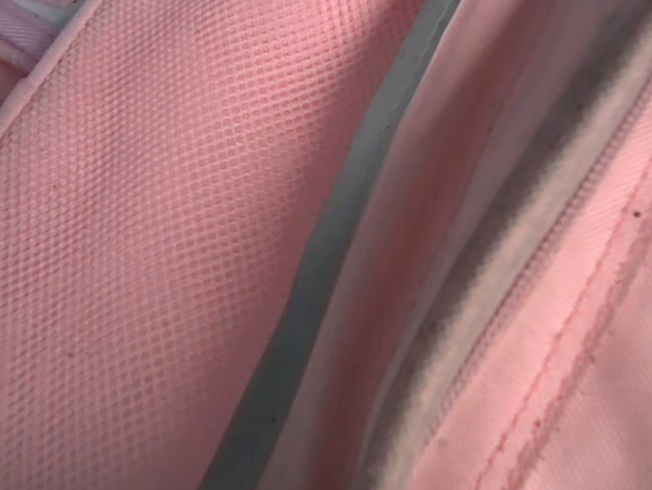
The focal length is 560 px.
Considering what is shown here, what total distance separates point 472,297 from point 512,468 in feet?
0.093

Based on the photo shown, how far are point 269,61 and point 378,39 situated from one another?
25mm

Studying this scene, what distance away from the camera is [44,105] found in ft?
0.428

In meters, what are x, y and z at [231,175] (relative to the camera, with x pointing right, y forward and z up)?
(-0.020, 0.121, 0.014)

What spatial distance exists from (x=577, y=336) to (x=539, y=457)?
0.063 feet

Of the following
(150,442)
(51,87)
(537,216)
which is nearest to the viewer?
(537,216)

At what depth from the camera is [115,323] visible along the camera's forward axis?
11.7 centimetres

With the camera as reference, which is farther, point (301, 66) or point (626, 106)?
point (301, 66)

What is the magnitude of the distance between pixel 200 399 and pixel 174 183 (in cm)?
4.2

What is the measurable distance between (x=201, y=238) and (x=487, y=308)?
0.207 ft

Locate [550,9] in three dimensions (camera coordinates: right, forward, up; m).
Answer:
(0.042, 0.099, 0.041)

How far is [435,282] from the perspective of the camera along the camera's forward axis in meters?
0.085

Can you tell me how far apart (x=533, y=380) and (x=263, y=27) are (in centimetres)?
9.0

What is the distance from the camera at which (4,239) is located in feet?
0.403

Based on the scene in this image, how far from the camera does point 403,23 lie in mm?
119

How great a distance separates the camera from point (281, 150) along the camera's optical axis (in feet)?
0.396

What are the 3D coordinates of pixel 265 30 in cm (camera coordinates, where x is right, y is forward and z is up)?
(-1.4, 12.7, 4.6)

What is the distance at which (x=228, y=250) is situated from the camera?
0.387 feet

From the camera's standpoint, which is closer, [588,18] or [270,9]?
[588,18]

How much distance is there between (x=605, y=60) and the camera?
85 millimetres

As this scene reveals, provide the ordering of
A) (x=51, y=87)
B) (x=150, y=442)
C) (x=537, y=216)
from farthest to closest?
(x=51, y=87), (x=150, y=442), (x=537, y=216)

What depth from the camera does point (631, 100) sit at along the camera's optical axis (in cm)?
8.3

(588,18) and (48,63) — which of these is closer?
(588,18)
